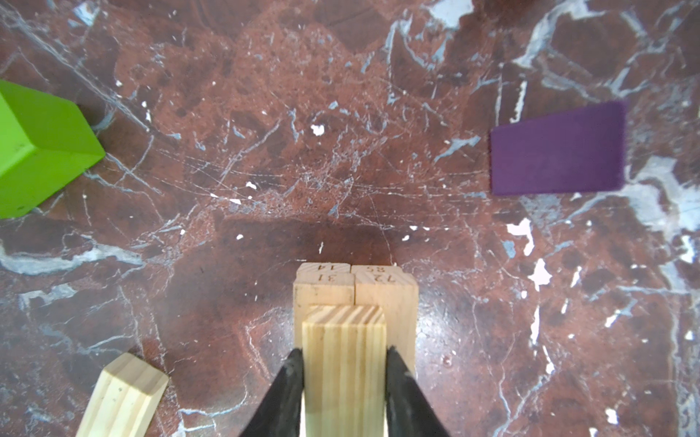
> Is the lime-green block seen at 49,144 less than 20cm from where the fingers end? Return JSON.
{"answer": true}
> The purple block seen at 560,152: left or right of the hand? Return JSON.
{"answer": "right"}
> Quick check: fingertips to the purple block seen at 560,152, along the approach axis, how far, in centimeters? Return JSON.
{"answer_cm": 3.5}
